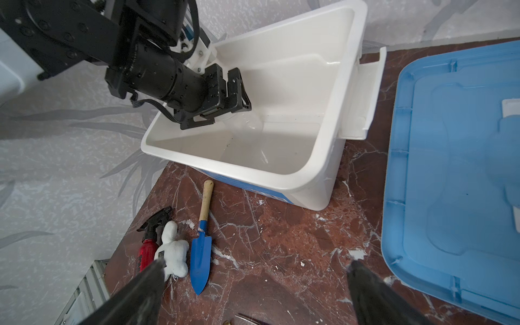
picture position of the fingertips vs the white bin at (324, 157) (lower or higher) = lower
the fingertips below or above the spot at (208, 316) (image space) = above
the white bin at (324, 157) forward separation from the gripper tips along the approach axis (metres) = 0.073
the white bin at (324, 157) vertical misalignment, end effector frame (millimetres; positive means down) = -24
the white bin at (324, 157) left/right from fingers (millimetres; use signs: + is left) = -60
